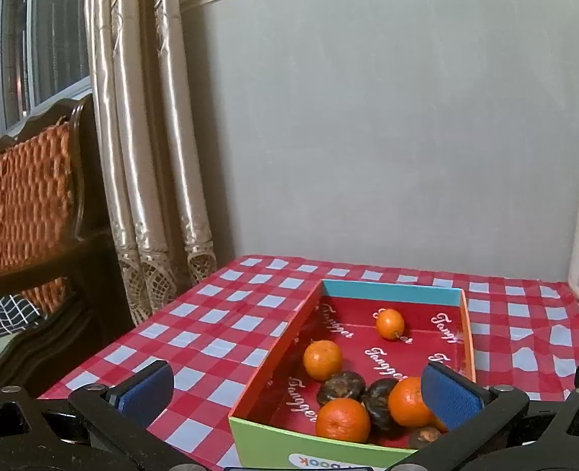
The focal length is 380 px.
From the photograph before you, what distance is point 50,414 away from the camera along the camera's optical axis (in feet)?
0.246

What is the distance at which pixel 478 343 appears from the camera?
371mm

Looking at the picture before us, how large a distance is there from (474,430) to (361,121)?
0.589 meters

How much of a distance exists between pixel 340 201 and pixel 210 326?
0.323 metres

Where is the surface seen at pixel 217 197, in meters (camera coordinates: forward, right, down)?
(0.777, -0.150, -0.080)

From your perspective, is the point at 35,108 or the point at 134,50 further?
the point at 35,108

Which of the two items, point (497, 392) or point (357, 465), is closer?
point (497, 392)

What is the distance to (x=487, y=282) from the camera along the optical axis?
0.510 meters

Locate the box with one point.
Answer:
[463, 324]

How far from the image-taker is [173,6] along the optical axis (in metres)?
0.610

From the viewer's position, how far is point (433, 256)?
1.993 feet

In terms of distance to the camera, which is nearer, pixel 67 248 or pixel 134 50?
pixel 134 50

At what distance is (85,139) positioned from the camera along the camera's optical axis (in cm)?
73.6

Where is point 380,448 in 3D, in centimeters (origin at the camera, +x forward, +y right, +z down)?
(19.2, 5.4, 12.4)

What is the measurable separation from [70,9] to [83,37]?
0.182 meters

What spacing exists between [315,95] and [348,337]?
0.417 m

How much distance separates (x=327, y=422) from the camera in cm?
24.8

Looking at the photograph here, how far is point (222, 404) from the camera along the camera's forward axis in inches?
12.61
